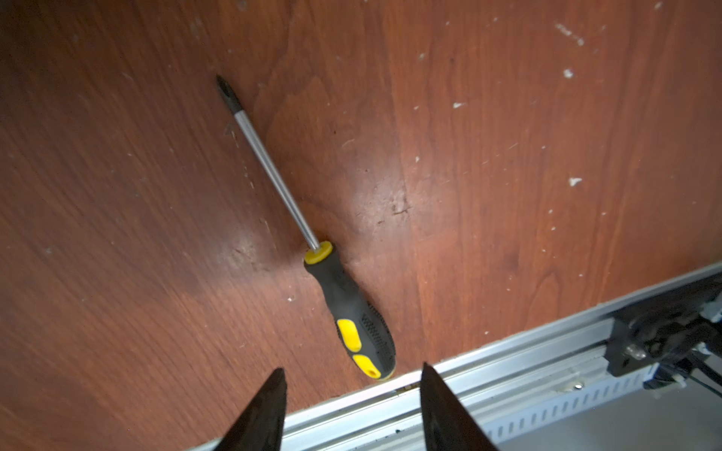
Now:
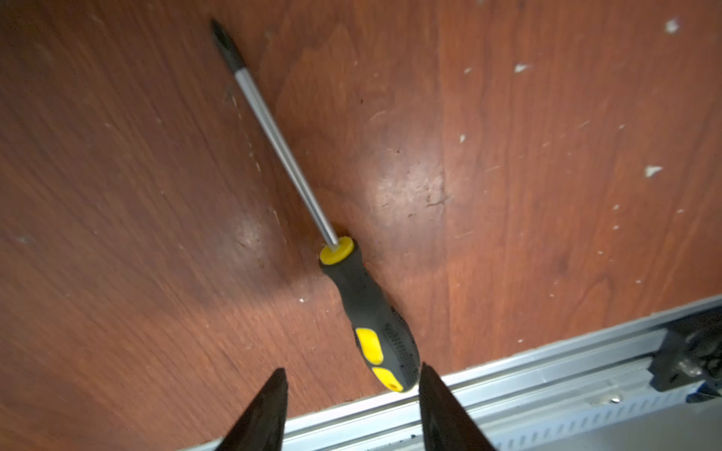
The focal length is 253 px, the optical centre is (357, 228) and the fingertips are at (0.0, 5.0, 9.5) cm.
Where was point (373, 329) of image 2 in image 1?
[351, 319]
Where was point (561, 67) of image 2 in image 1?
[488, 104]
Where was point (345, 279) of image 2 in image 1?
[326, 276]
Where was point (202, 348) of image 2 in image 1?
[200, 347]
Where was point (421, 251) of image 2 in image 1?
[391, 253]
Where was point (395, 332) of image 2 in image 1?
[371, 321]
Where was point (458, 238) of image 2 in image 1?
[422, 241]
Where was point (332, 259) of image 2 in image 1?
[314, 259]
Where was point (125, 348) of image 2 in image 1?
[129, 349]
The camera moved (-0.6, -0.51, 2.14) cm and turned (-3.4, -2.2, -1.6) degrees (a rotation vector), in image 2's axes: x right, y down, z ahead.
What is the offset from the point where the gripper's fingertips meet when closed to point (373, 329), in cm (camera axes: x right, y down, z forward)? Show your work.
Same point in image 1: (351, 319)
Lens distortion: small
Corrected for the turn = (351, 319) rotated by (3.4, 2.2, 1.6) degrees = (358, 302)
Shift in y = 302 - 329 = -27 px
Pixels from centre = 302 - 228 = 74 px
Depth = (focal length * move down - pixels from centre * move ahead) / shift = (253 * (-0.51) - 74 * 2.14) / (-27) = (-129.03 - 158.36) / (-27) = -287.39 / (-27) = 10.6 cm
Right of the camera ≈ 0.7 cm
Down from the camera ≈ 4.0 cm
From the fingertips = (right, down, depth) - fingertips = (0.7, 4.0, 10.6) - (0.0, 5.0, 9.5) = (0.7, -1.0, 1.1) cm
Is that point where the fingertips would close? maybe
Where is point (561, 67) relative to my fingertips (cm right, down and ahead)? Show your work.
Same point in image 1: (488, 104)
Lens distortion: small
Corrected for the turn = (488, 104) rotated by (3.4, 2.2, 1.6) degrees = (509, 86)
Shift in x = 509 - 561 = -52 px
Pixels from centre = 509 - 357 = 152 px
Depth = (focal length * move right - pixels from centre * move ahead) / shift = (253 * (-0.6) - 152 * 2.14) / (-52) = (-151.8 - 325.28) / (-52) = -477.08 / (-52) = 9.2 cm
Right of the camera ≈ 7.4 cm
Down from the camera ≈ -5.5 cm
From the fingertips = (right, down, depth) - fingertips = (7.4, -5.5, 9.2) - (0.0, 5.0, 9.5) = (7.4, -10.5, -0.3) cm
Is that point where the fingertips would close? no
